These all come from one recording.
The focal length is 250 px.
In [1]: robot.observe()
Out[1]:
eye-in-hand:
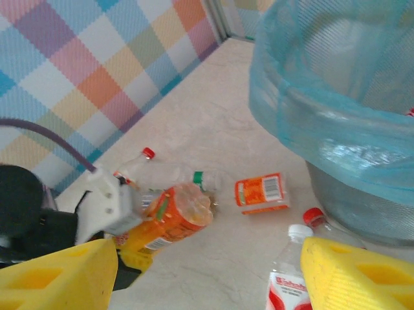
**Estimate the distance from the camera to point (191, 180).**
around 483 millimetres

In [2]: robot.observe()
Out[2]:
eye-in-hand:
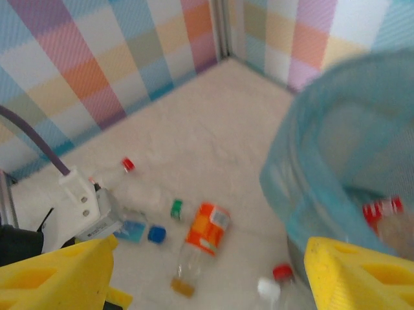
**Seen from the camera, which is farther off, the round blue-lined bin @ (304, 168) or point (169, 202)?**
point (169, 202)

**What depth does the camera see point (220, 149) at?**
around 586 millimetres

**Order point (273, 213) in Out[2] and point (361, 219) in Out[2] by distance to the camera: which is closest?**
point (361, 219) in Out[2]

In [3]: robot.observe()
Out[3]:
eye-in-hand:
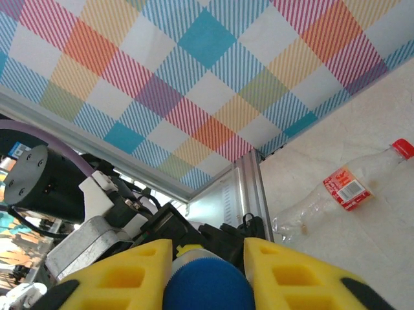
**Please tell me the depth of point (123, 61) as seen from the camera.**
around 545 millimetres

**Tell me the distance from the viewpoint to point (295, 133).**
around 677 millimetres

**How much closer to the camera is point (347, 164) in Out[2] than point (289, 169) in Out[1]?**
85 millimetres

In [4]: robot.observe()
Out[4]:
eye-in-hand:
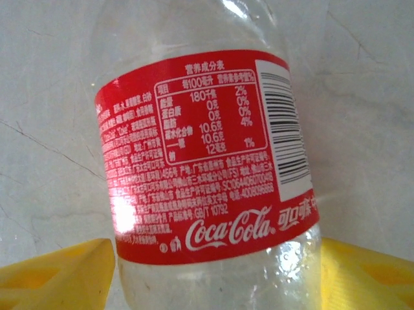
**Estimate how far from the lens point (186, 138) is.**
around 64 millimetres

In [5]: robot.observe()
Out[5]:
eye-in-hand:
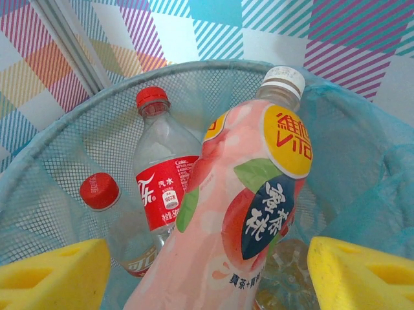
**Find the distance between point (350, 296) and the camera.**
around 68 millimetres

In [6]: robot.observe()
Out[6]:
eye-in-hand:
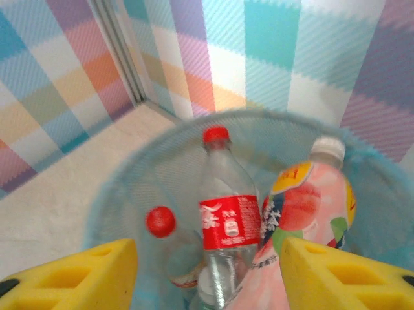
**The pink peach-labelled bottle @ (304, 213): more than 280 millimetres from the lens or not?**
no

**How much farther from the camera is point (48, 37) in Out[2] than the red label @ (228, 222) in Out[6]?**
302 millimetres

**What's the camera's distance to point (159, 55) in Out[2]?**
around 715 millimetres

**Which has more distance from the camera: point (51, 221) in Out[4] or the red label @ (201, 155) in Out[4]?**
point (51, 221) in Out[4]

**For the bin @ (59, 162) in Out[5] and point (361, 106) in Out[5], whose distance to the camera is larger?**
the bin @ (59, 162) in Out[5]

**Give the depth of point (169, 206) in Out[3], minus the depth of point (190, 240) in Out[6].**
-89 millimetres

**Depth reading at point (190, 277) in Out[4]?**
around 69 millimetres

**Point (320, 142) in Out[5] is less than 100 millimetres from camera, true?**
no

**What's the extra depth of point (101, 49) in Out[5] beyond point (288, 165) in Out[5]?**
around 477 millimetres

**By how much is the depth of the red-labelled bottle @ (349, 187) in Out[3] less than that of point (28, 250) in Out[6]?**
145 millimetres

